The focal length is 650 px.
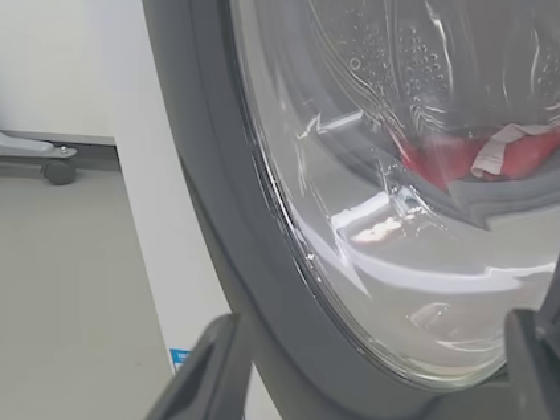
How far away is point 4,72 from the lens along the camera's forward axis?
116.6 centimetres

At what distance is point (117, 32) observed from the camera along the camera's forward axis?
0.439 meters

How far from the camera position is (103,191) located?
115.2cm

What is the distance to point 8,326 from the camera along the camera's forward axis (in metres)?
0.856

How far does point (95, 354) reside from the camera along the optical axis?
788 millimetres

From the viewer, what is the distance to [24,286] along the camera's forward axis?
932mm

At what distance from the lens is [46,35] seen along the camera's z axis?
3.623 ft

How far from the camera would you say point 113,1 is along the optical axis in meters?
0.429
